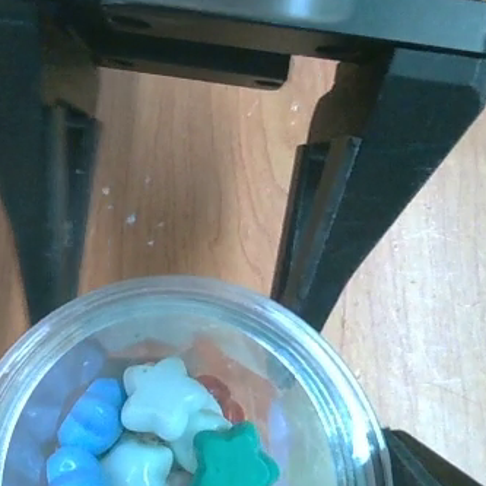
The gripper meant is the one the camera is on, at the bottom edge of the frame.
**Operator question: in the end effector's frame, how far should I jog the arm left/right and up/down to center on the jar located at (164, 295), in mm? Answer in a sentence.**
The in-plane displacement from the gripper axis to the jar located at (164, 295) amounts to 2 mm left and 23 mm up.

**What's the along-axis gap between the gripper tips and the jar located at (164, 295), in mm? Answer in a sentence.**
For the fingertips to be even with the jar located at (164, 295), the arm must advance 19 mm.

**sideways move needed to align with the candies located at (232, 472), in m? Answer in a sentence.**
To be in line with the candies located at (232, 472), the fingertips should slide 0.011 m right.

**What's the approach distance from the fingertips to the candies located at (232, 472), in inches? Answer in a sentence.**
Projected onto the approach axis, the distance from the fingertips to the candies located at (232, 472) comes to 0.4 in.

